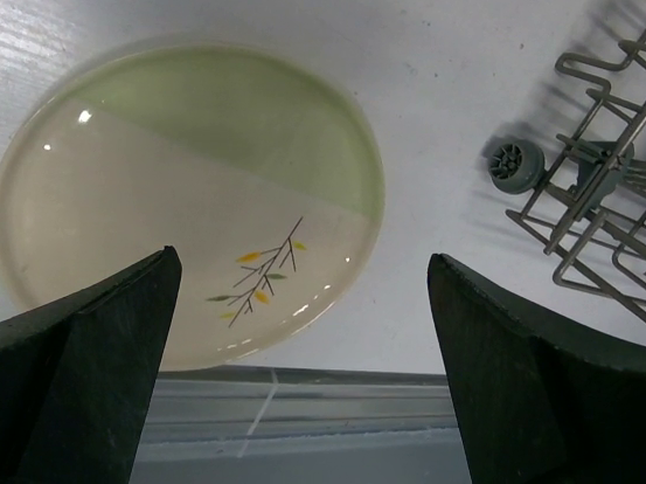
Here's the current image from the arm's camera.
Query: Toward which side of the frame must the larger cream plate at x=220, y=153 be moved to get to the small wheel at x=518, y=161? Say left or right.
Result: Right
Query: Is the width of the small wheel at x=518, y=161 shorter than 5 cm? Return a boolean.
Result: True
